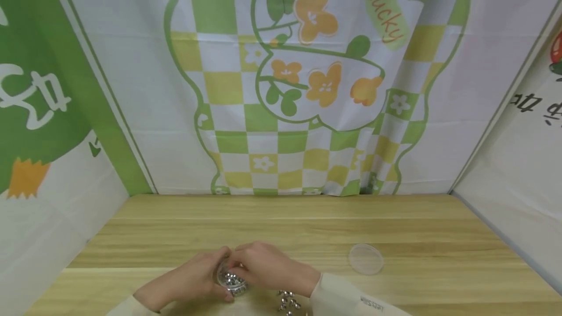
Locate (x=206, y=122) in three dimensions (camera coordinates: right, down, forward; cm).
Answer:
(-18.2, -8.7, 48.4)

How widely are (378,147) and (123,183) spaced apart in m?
0.75

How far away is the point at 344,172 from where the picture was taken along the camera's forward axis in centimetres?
60.1

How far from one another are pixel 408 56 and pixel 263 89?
0.32 m

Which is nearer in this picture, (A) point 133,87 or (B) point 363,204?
(A) point 133,87

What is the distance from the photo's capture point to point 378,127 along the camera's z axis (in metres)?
0.60

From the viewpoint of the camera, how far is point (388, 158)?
1.953 feet

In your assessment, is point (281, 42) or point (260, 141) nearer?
point (281, 42)

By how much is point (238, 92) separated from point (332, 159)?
299 millimetres

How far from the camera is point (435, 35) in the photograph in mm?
423

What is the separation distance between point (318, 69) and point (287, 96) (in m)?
0.08

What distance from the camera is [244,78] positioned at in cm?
44.0

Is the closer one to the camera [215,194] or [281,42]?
[281,42]

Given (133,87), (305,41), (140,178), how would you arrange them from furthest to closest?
(140,178)
(133,87)
(305,41)

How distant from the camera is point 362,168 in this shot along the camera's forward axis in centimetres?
63.8

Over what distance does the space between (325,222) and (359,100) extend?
34.3 centimetres

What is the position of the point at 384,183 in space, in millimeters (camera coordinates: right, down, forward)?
(288, 88, 644)

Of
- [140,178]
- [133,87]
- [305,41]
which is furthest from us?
[140,178]

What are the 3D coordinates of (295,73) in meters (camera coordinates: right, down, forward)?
(0.015, -0.190, 0.436)

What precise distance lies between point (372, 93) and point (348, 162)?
206 millimetres

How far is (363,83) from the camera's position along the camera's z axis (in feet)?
1.49

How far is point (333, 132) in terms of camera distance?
53.6cm

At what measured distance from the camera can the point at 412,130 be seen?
53.9cm
